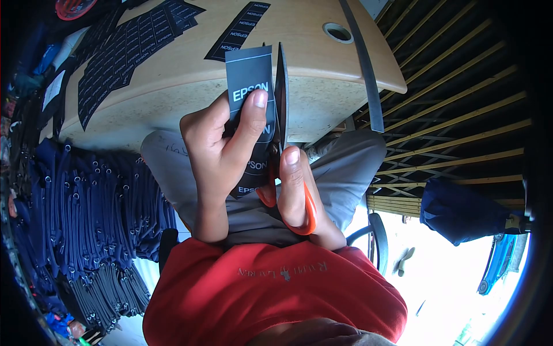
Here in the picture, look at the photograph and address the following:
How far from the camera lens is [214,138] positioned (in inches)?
5.15

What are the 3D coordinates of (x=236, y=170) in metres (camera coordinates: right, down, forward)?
(-0.026, -0.003, 0.155)

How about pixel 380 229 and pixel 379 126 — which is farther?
pixel 380 229

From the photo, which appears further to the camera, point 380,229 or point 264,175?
point 380,229

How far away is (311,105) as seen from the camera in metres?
0.43

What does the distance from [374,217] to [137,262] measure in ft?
4.60

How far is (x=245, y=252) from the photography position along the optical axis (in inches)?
12.07

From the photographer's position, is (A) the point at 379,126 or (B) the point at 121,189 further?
(B) the point at 121,189

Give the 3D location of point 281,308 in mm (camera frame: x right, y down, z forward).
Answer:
(21, 180, 187)

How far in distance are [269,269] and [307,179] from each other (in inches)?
7.90

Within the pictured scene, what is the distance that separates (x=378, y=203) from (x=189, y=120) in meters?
1.05

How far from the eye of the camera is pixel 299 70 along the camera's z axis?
0.25 meters

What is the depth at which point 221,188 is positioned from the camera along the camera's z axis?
17.4cm

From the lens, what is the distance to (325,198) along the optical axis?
16.81 inches

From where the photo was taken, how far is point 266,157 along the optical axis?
174 mm

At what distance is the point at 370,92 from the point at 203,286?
40.1 centimetres

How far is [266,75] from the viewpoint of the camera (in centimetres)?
12.3

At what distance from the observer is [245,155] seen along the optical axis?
0.479 feet

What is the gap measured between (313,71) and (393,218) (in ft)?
4.03

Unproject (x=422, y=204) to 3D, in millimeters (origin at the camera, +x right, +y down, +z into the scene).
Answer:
(577, 111, 453)

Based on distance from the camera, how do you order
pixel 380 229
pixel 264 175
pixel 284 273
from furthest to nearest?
pixel 380 229, pixel 284 273, pixel 264 175

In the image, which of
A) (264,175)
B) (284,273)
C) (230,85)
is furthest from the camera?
(284,273)

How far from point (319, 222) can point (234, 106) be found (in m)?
0.17
